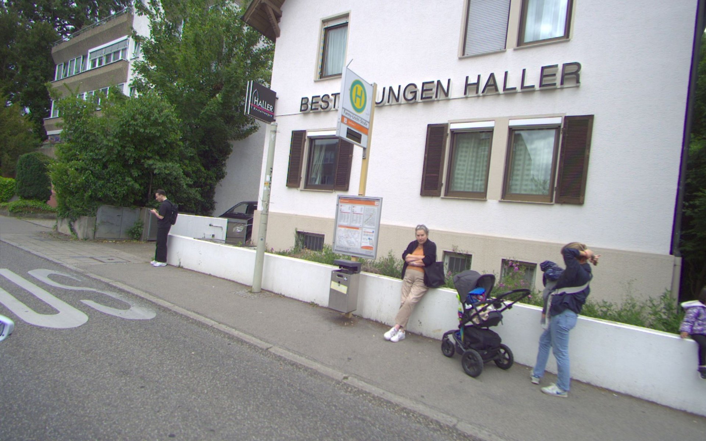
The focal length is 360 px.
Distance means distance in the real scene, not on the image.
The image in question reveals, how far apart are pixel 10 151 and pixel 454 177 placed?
2663 cm

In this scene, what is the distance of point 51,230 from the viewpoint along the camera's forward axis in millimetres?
12979

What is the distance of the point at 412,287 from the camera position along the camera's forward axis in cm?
507

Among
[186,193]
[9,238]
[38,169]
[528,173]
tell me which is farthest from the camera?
[38,169]

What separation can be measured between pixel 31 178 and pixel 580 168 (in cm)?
2101

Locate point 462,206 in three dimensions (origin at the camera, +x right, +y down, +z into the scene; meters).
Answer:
(2.38, -0.51, 7.99)

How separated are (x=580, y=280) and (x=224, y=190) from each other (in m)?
16.9

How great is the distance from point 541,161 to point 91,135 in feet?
43.1

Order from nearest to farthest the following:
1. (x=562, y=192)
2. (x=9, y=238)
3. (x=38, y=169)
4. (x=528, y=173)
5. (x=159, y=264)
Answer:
(x=562, y=192)
(x=528, y=173)
(x=159, y=264)
(x=9, y=238)
(x=38, y=169)

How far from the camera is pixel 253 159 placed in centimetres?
1911

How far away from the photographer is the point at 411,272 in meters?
5.10

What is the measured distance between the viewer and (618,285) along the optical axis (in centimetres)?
636

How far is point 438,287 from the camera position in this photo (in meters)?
5.09

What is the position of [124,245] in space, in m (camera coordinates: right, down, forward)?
(-7.12, 0.46, 11.22)

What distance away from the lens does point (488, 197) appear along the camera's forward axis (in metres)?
7.69

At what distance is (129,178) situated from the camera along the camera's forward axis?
11.9 m

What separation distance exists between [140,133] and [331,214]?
6743 mm

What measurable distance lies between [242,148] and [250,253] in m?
12.7

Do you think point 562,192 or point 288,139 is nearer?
point 562,192

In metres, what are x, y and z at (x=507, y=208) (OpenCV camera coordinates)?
(3.16, -0.44, 7.48)

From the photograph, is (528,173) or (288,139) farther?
(288,139)

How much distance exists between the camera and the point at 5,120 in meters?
21.8

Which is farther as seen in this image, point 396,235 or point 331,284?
point 396,235
